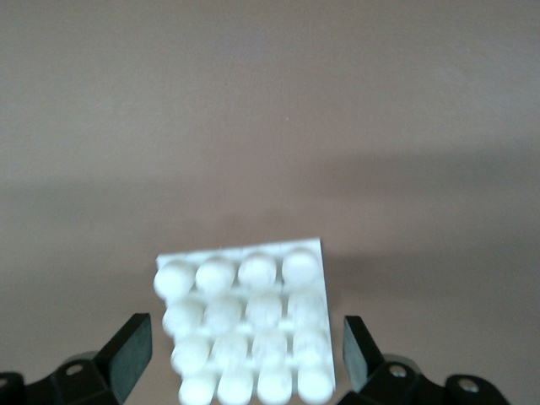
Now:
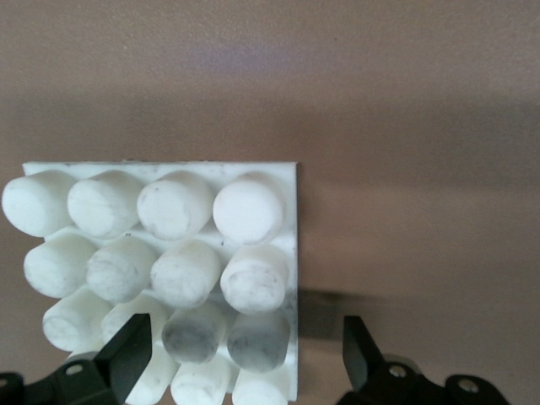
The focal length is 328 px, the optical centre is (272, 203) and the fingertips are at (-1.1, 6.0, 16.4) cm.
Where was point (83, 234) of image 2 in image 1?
[202, 295]
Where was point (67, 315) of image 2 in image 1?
[190, 348]
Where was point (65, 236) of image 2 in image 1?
[186, 298]
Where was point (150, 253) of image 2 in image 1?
[238, 302]
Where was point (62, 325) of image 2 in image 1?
[186, 356]
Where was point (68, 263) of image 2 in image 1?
[193, 313]
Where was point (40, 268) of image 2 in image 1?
[176, 319]
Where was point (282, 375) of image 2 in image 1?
[326, 366]
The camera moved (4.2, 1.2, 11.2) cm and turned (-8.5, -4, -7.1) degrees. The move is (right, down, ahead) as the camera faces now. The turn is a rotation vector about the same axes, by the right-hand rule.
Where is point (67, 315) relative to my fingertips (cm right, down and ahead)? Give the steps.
Same point in image 1: (190, 348)
Lens distortion: small
With the camera's turn undone = (190, 348) rotated by (8.5, 4, 7.1) degrees = (204, 282)
Shift in x = 204 - 67 = 137 px
Pixels from centre = 204 - 272 = -68 px
Depth = (focal length · move right - pixels from centre · move ahead) / shift = (328 · 4.2 - (-68) · 11.2) / 137 = (1377.6 - (-761.6)) / 137 = 2139.2 / 137 = 15.6 cm
Right of the camera ≈ -9.9 cm
Down from the camera ≈ 5.4 cm
From the fingertips = (right, down, depth) - fingertips = (-9.9, 5.4, 15.6) - (-1.1, 6.0, 16.4) = (-8.8, -0.6, -0.8) cm
Would the fingertips close on that exact spot? no
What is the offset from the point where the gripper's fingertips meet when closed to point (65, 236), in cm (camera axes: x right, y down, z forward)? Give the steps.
Same point in image 1: (186, 298)
Lens distortion: small
With the camera's turn undone = (186, 298) rotated by (8.5, 4, 7.1) degrees = (205, 237)
Shift in x = 205 - 65 = 140 px
Pixels from centre = 205 - 272 = -67 px
Depth = (focal length · move right - pixels from centre · move ahead) / shift = (328 · 4.2 - (-67) · 11.2) / 140 = (1377.6 - (-750.4)) / 140 = 2128 / 140 = 15.2 cm
Right of the camera = (x - centre x) · depth / focal length = (65 - 272) · 15.2 / 328 = -9.6 cm
Down from the camera = (y - centre y) · depth / focal length = (236 - 203) · 15.2 / 328 = 1.5 cm
From the fingertips = (right, down, depth) - fingertips = (-9.6, 1.5, 15.2) - (-1.1, 6.0, 16.4) = (-8.5, -4.5, -1.2) cm
Would the fingertips close on that exact spot? no
